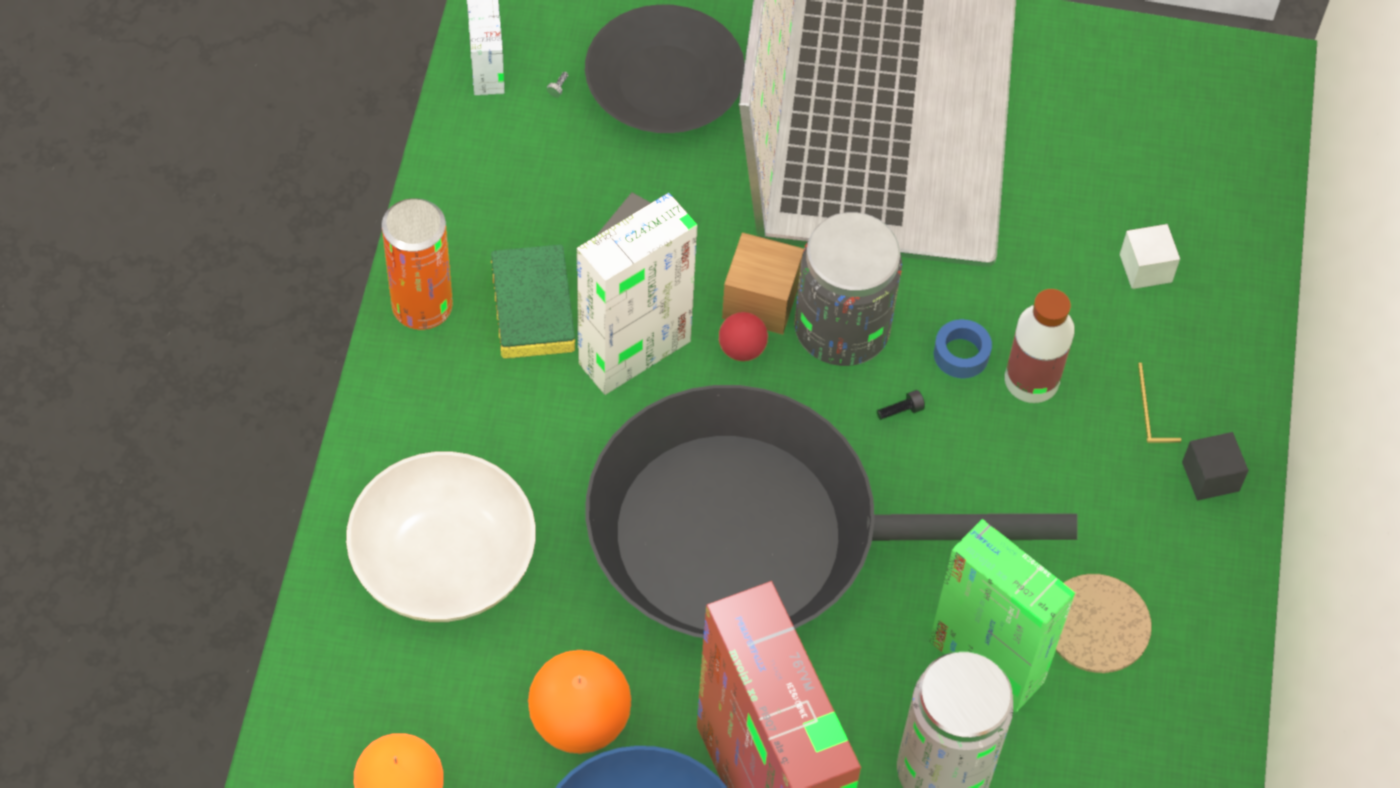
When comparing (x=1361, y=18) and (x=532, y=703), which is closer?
(x=532, y=703)

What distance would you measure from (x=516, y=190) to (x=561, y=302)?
14.4 cm

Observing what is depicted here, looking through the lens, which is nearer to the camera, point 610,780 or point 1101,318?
point 610,780

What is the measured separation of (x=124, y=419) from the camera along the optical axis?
10.479ft

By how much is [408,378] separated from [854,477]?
1.309ft

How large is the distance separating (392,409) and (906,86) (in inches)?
22.57

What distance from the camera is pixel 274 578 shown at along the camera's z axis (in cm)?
309.4

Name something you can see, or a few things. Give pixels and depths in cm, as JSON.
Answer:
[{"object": "box", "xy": [636, 293], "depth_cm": 221.5}, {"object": "bottle", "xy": [1040, 348], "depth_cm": 225.6}]

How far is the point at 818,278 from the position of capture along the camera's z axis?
7.372 feet

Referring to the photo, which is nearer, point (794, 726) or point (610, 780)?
point (794, 726)

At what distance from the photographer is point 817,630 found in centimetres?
221.4

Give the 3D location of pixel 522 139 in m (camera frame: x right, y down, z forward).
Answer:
(-0.163, -0.233, 2.455)

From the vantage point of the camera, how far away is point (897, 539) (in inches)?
87.31

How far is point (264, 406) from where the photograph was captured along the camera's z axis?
320.9 centimetres

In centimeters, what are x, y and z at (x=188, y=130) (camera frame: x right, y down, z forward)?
(-65.1, -33.6, 340.9)

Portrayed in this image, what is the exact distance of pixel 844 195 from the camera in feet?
7.941

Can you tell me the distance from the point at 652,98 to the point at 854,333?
1.115ft

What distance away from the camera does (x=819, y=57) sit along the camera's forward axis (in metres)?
2.497
